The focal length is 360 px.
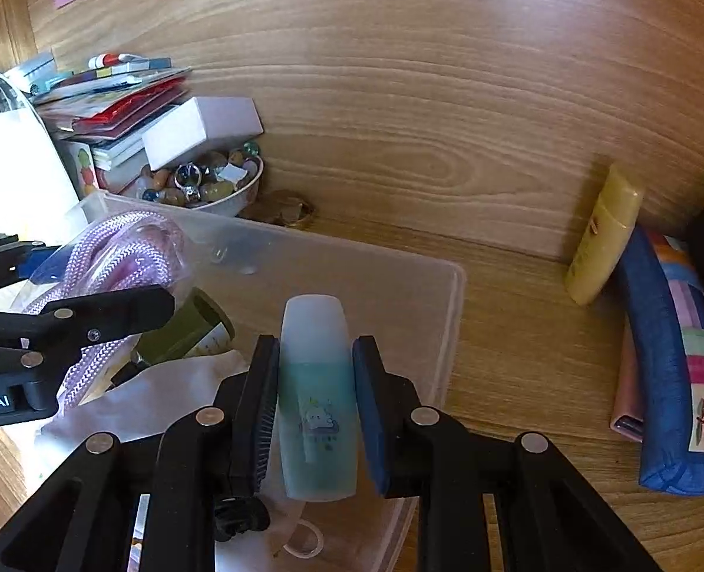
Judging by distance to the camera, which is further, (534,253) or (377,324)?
(534,253)

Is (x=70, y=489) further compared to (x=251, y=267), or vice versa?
(x=251, y=267)

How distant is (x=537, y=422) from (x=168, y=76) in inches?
14.42

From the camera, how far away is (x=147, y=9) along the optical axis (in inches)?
8.76

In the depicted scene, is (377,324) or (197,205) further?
(197,205)

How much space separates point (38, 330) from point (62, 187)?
23.7 cm

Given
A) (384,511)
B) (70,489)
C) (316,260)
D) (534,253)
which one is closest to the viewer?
(70,489)

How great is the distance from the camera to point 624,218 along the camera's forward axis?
180 mm

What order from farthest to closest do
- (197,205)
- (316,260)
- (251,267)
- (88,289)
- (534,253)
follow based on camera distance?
1. (534,253)
2. (197,205)
3. (251,267)
4. (316,260)
5. (88,289)

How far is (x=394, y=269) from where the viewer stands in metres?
0.17

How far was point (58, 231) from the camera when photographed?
187 mm

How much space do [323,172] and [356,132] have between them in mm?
49

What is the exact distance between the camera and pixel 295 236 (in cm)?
17.9

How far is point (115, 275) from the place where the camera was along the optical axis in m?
0.12

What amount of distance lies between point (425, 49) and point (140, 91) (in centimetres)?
21.2

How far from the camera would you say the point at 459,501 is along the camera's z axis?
0.185 feet

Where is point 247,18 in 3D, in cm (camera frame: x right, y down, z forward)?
(-7.6, -20.7, 21.9)

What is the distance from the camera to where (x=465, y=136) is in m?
0.24

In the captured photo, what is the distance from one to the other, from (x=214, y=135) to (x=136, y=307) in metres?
0.16

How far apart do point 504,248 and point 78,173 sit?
0.37 meters

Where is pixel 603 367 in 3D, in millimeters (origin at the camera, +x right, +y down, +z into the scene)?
(173, 58, 201)

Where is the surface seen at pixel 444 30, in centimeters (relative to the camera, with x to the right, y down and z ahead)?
(6.6, -16.5, 19.1)

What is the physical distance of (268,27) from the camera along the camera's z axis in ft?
0.73
